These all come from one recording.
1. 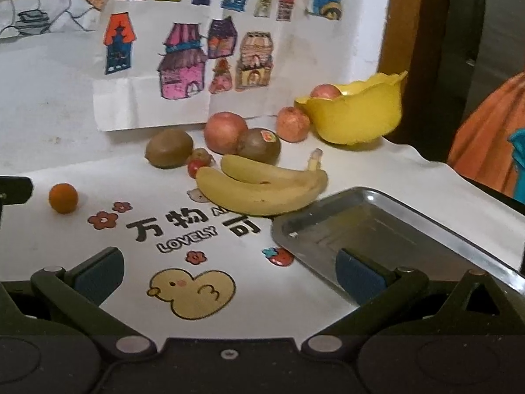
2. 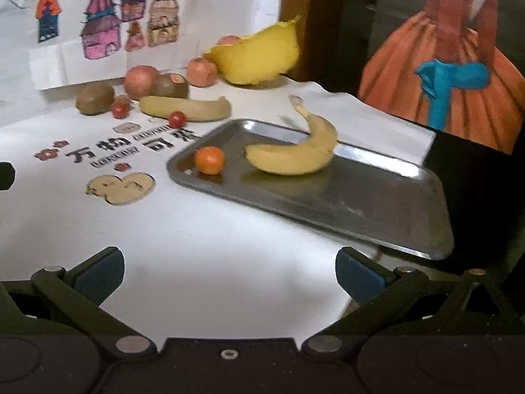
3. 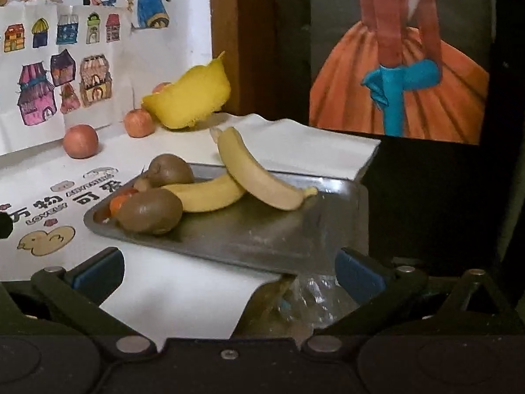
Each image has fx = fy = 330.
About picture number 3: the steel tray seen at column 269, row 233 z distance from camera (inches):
13.0
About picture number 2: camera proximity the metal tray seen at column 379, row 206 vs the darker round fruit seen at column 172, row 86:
metal tray
